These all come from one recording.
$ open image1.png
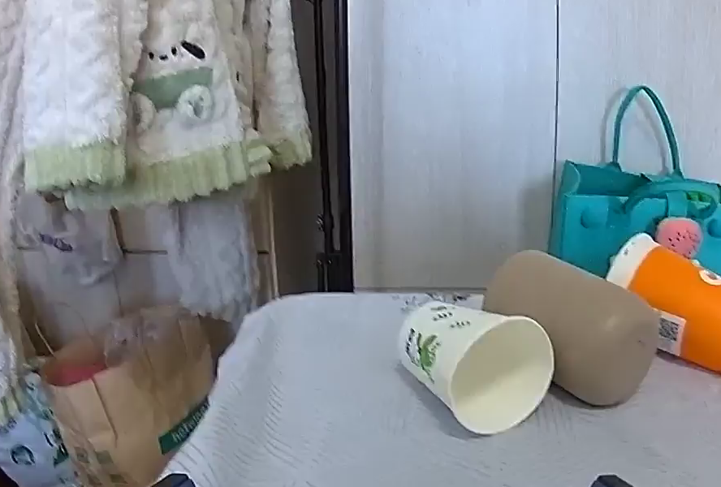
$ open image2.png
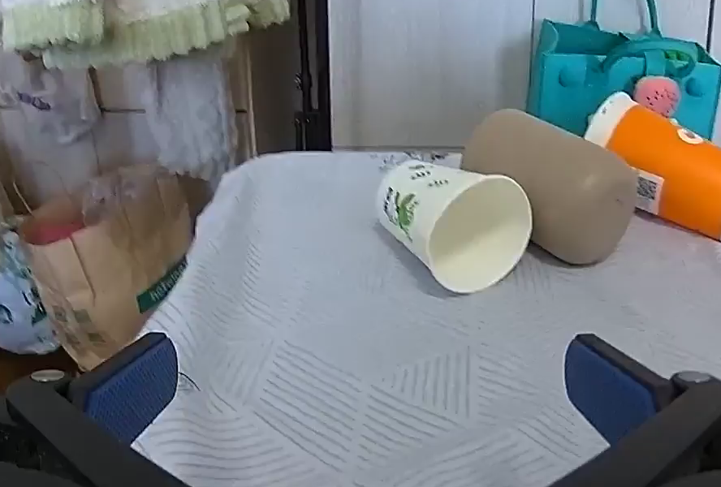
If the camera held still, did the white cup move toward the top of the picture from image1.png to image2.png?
Yes.
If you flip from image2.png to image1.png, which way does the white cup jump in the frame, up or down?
Down.
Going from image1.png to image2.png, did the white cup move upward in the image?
Yes.
